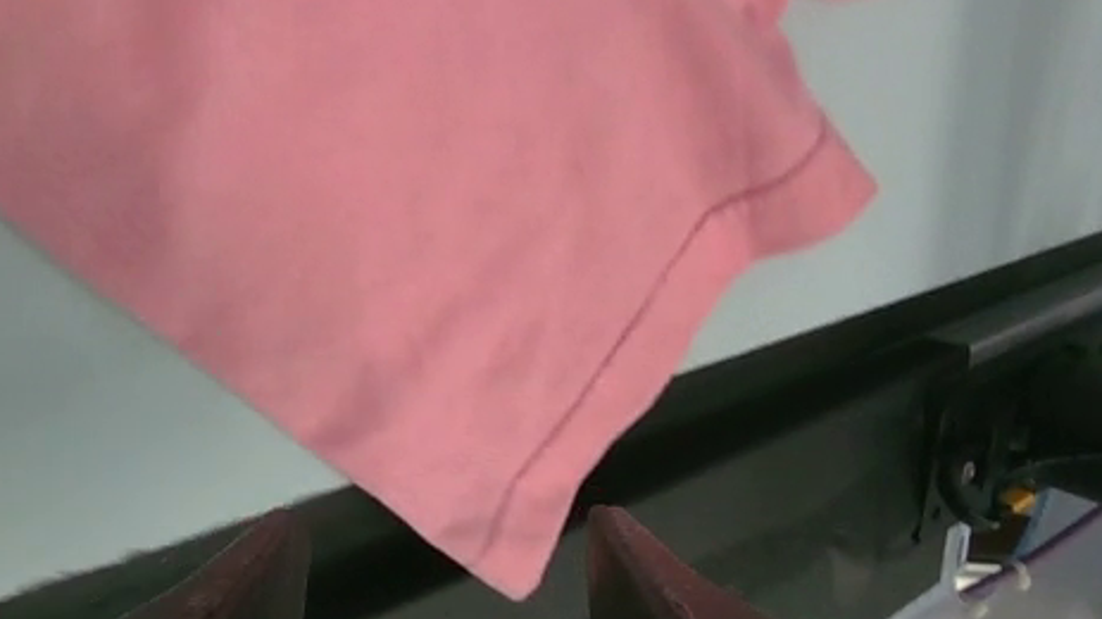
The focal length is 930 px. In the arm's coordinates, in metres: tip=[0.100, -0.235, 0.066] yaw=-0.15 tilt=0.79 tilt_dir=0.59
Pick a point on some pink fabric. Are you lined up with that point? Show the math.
Pink fabric: pixel (422, 127)
Going straight down, the gripper lands at: (268, 418)
Offset right in the image: about 0.038 m
Offset up in the image: about 0.056 m
Image right, in the arm's axes = (cos(yaw), sin(yaw)) = (cos(-0.15), sin(-0.15)) = (0.989, -0.149)
Image up, in the arm's axes = (-sin(yaw), cos(yaw)) = (0.149, 0.989)
Move = offset right * image right + offset up * image up = 0.038 * (0.989, -0.149) + 0.056 * (0.149, 0.989) = (0.046, 0.050) m
Target = tip + move = (0.100, -0.235) + (0.046, 0.050) = (0.146, -0.185) m
Length of the move = sqrt(0.046^2 + 0.050^2) = 0.068 m
Lined up (within 0.02 m)? 0.068 >= 0.02, so no
